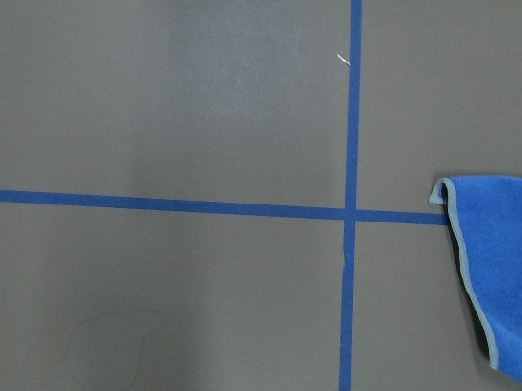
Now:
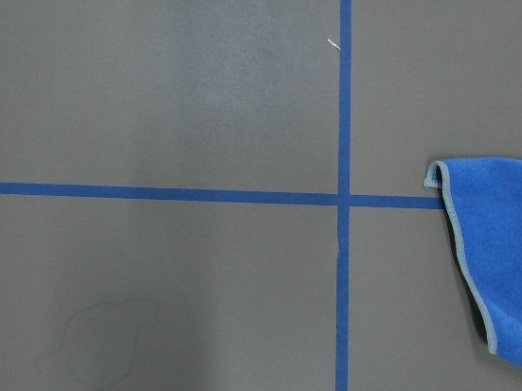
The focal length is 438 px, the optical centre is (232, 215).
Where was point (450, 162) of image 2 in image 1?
[456, 179]
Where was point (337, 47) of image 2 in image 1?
[347, 63]
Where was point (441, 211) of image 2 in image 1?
[446, 227]
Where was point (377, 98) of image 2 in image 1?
[385, 114]
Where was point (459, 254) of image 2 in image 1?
[462, 270]
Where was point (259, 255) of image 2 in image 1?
[265, 267]
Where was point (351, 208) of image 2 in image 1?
[357, 223]
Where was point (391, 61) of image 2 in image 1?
[399, 77]
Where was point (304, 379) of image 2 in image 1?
out of view
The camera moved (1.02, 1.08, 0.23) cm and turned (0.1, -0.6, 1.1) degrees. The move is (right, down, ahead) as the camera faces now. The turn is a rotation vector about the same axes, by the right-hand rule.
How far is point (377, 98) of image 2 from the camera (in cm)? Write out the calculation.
Same point in image 1: (385, 114)
Lens distortion: small
With the camera's turn undone = (385, 114) rotated by (-0.1, 0.6, -1.1) degrees = (388, 111)
Shift in y = 111 - 98 = 13 px
Pixels from centre = 111 - 215 = -104 px
Depth = (focal length × move down - pixels from centre × move ahead) / shift = (438 × 1.08 - (-104) × 0.23) / 13 = (473.04 - (-23.92)) / 13 = 496.96 / 13 = 38.2 cm
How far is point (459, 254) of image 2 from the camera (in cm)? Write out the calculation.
Same point in image 1: (462, 270)
Lens distortion: small
With the camera's turn undone = (462, 270) rotated by (-0.1, 0.6, -1.1) degrees = (469, 267)
Shift in y = 267 - 254 = 13 px
Pixels from centre = 267 - 215 = 52 px
Depth = (focal length × move down - pixels from centre × move ahead) / shift = (438 × 1.08 - 52 × 0.23) / 13 = (473.04 - 11.96) / 13 = 461.08 / 13 = 35.5 cm
